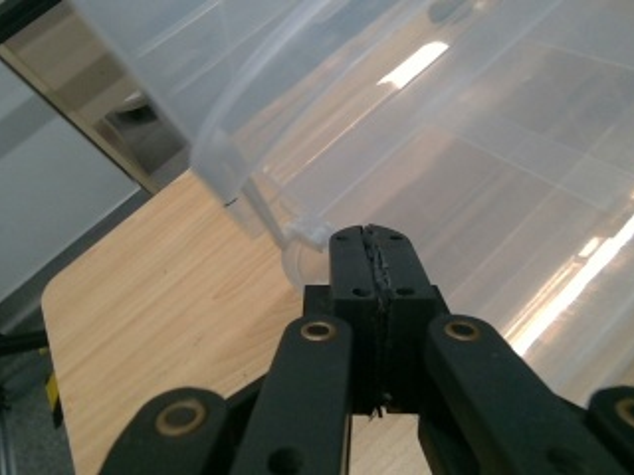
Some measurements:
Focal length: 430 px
Distance of the spot at pixel <28, 196> relative to the spot at pixel <127, 115>, in m? Just the number. 0.77
Of the spot at pixel <240, 228> and the spot at pixel <115, 149>, which is a longer way from the camera? spot at pixel <115, 149>
I'm trying to figure out if the spot at pixel <127, 115> or the spot at pixel <10, 402> is closer to the camera. Which? spot at pixel <10, 402>
What's the 3D distance the spot at pixel <18, 169> to the spot at pixel <115, 149>, in m? Just the number. 0.27
How far off is the spot at pixel <18, 169> from whoever took this picture, in m? Just the number. 1.21
Find the distance between the spot at pixel <10, 402> and the spot at pixel <24, 74>. Use m. Just the number. 0.91
From this vantage point, how far off is the spot at pixel <28, 196>, in m? Just the number. 1.26
